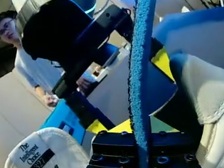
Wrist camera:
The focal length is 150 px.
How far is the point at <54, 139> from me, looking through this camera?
approx. 12 centimetres

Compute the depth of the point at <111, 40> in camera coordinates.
approx. 224 centimetres

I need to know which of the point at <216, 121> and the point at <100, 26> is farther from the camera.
the point at <100, 26>

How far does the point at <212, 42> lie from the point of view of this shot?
approx. 26 centimetres

